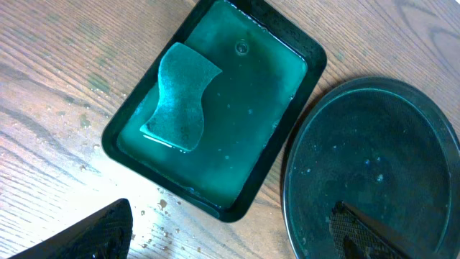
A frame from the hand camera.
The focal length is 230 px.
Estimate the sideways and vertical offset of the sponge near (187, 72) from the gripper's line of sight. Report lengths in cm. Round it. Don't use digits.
five centimetres to the left, one centimetre up
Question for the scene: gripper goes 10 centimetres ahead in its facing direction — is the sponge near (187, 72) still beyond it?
yes
